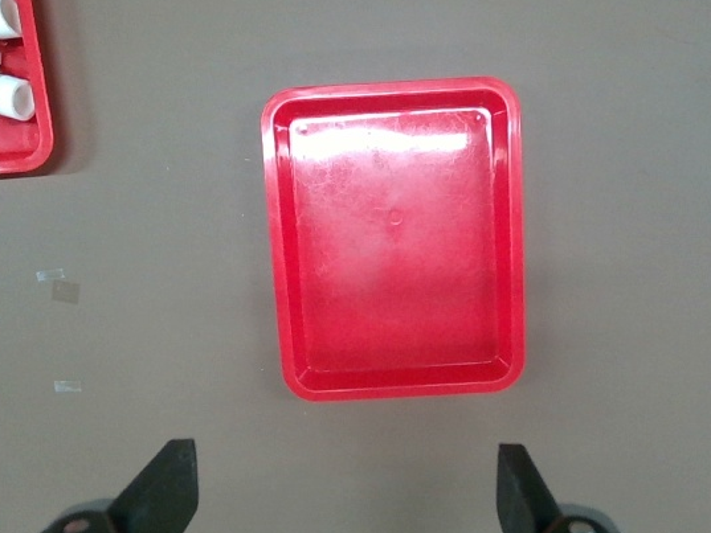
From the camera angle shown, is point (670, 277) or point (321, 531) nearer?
point (670, 277)

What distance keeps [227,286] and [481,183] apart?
11.94 inches

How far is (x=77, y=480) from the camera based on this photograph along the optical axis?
0.626 m

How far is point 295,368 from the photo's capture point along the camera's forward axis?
56.2 centimetres

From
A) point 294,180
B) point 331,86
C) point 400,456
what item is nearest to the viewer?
point 331,86

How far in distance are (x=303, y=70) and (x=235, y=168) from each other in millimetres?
128

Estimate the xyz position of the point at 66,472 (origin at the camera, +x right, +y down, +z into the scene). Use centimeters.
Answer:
(-34.3, 24.6, 62.5)

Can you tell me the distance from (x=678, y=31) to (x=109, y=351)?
0.715 meters

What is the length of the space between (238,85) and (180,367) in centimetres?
32.1

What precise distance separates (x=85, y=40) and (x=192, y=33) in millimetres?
114

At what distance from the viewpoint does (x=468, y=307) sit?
1.867 feet

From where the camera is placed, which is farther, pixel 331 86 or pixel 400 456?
pixel 400 456

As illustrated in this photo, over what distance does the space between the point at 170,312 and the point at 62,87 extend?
0.873 feet

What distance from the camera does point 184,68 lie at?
1.813ft

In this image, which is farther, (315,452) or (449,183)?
(315,452)

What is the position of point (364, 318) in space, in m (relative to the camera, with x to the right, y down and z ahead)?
(0.011, 0.058, 0.578)

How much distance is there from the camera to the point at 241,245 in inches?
22.64

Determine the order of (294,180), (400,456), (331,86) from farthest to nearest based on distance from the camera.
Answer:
1. (400,456)
2. (294,180)
3. (331,86)

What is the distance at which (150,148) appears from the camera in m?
0.566

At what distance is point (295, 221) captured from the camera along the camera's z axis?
566mm

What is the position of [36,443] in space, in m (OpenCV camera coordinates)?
(-0.376, 0.210, 0.622)

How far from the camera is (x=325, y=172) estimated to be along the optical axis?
0.558 metres

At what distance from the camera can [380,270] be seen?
1.867ft
